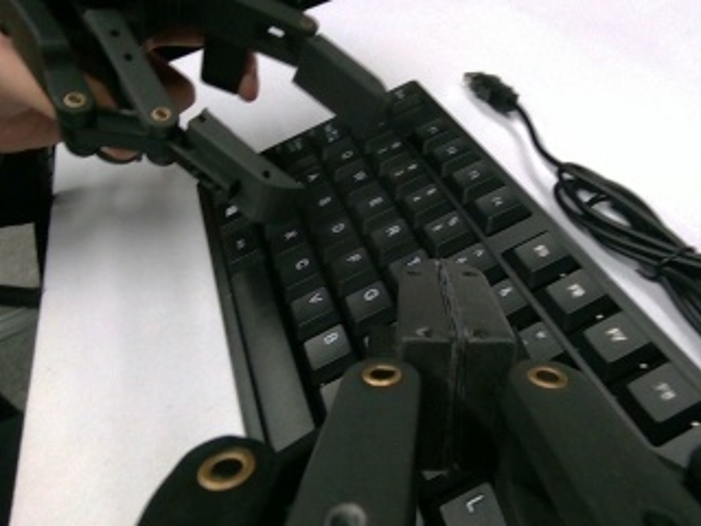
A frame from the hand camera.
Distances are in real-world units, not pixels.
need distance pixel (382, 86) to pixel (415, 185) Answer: About 1.7 inches
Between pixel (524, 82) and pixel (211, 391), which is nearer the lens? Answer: Pixel (211, 391)
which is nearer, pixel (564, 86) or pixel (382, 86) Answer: Pixel (382, 86)
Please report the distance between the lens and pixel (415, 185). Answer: About 7.8 inches
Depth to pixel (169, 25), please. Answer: About 7.7 inches
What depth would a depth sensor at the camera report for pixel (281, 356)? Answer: About 6.6 inches
